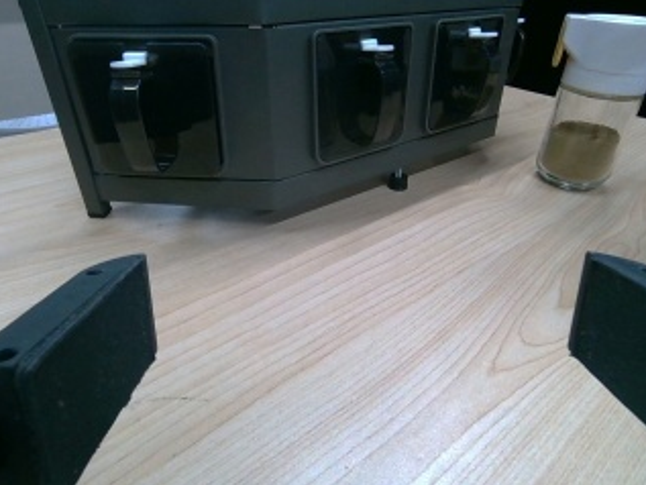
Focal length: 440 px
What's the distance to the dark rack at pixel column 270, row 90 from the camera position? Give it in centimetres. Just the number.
25.4

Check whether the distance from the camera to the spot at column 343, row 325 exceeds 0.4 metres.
no

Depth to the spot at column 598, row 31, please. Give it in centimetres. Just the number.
31.5

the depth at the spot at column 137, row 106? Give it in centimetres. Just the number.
23.6

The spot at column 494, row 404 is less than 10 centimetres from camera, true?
no

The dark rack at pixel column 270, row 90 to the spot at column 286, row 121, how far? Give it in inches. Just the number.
0.9

